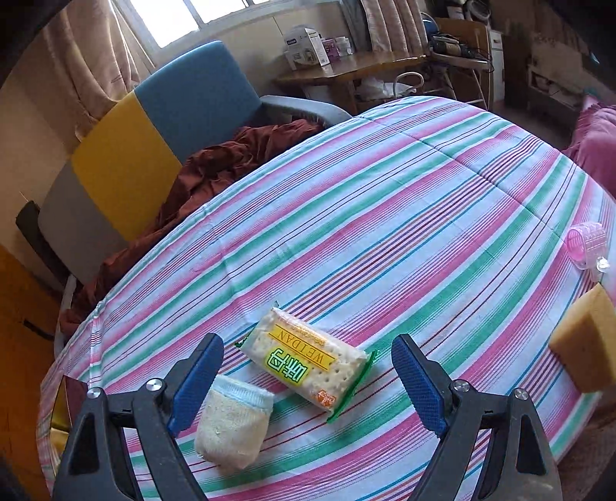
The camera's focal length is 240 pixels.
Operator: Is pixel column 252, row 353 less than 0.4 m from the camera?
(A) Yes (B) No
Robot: A
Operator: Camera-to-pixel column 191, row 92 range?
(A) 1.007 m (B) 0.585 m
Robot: B
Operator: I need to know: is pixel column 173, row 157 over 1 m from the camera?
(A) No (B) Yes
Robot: A
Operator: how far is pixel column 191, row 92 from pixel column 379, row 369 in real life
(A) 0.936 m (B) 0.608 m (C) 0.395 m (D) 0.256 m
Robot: A
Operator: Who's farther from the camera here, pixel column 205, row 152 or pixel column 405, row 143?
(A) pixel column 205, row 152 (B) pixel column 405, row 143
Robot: A
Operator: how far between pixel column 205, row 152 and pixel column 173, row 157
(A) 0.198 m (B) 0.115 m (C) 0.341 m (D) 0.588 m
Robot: C
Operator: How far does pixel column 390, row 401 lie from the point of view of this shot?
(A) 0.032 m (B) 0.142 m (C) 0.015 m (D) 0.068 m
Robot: B
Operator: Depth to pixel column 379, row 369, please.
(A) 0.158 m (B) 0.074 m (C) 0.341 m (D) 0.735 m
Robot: A
